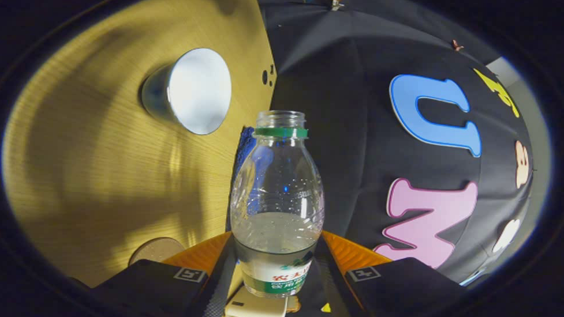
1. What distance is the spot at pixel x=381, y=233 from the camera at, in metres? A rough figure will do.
0.46 m.
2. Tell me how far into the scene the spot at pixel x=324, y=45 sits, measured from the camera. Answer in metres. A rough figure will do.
0.59 m.
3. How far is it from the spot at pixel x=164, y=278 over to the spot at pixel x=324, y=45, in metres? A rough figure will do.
0.80 m.
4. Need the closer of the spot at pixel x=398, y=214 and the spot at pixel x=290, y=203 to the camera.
The spot at pixel x=290, y=203.
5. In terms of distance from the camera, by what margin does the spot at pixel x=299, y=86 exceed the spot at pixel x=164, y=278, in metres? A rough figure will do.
0.59 m.
